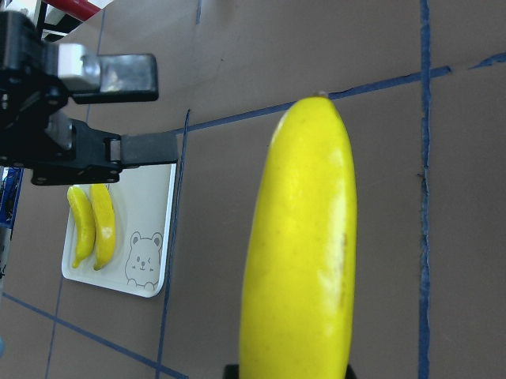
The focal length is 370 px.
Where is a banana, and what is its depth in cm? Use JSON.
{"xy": [299, 272], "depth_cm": 11.9}
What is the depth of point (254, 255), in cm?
12.9
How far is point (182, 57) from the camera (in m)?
0.698
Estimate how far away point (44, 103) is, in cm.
20.6
